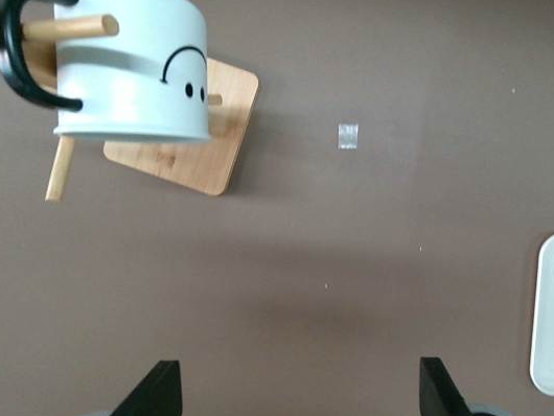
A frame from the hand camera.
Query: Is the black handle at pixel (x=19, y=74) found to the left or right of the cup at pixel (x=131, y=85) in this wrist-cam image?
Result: left
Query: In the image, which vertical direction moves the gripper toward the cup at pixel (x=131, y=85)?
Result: up
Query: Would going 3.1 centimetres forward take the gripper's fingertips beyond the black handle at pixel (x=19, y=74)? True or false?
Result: False
